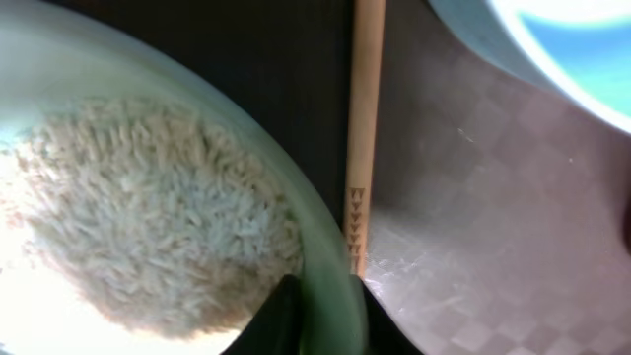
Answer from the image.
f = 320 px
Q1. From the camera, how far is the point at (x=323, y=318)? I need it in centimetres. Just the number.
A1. 8.3

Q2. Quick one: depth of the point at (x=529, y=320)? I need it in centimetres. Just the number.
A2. 11.9

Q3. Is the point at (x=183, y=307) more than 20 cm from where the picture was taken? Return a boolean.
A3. false

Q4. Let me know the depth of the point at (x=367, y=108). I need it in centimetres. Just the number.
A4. 8.7

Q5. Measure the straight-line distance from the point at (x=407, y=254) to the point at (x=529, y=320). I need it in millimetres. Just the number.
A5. 58

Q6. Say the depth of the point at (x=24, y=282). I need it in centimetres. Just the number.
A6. 9.4

